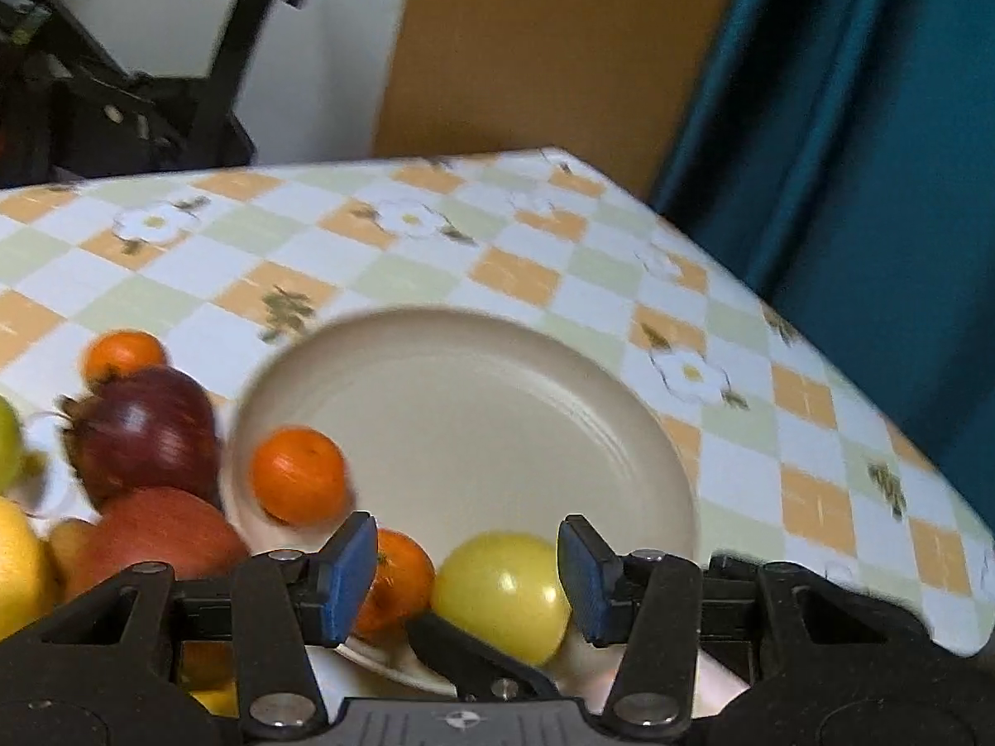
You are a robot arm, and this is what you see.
the small orange fruit at [299, 470] range from camera = 8 inches
